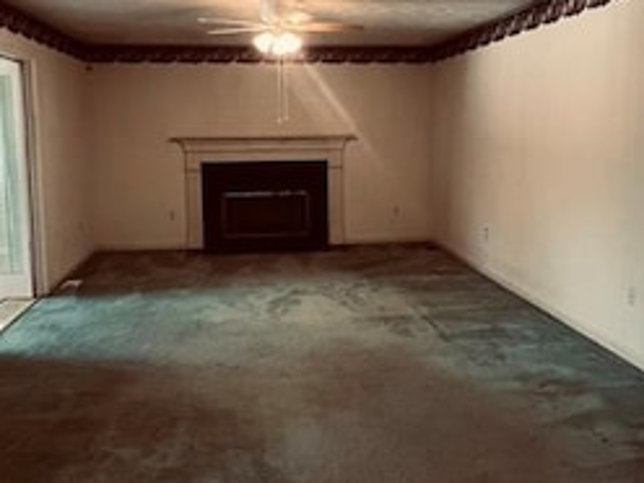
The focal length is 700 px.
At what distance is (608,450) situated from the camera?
283cm

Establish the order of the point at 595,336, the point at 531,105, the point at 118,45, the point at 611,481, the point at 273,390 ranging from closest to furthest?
1. the point at 611,481
2. the point at 273,390
3. the point at 595,336
4. the point at 531,105
5. the point at 118,45

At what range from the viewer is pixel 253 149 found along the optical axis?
718cm

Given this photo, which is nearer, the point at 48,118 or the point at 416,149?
the point at 48,118

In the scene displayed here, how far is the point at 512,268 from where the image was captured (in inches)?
214

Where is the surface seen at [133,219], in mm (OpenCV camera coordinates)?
(-1920, -236, 7177)

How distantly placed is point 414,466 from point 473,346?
151 centimetres

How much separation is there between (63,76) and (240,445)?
4219mm

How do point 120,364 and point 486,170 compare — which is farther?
point 486,170

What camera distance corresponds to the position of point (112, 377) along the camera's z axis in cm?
366

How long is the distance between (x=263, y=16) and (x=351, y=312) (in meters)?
2.10

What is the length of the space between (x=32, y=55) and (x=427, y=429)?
155 inches

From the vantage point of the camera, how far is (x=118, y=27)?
5569 millimetres

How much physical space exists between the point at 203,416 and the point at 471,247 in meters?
3.78

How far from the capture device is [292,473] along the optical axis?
266 cm

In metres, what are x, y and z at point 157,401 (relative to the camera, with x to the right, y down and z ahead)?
(-0.78, 0.75, 3.35)

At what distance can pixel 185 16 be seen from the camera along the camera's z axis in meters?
5.04

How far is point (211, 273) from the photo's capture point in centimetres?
609

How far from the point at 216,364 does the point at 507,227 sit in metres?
2.74

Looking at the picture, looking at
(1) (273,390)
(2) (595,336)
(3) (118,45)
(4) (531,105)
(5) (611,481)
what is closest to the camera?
(5) (611,481)

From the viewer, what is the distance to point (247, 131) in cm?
712

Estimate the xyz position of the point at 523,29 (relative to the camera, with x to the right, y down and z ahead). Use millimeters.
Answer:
(1460, -1539, 5026)

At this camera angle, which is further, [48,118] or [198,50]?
[198,50]
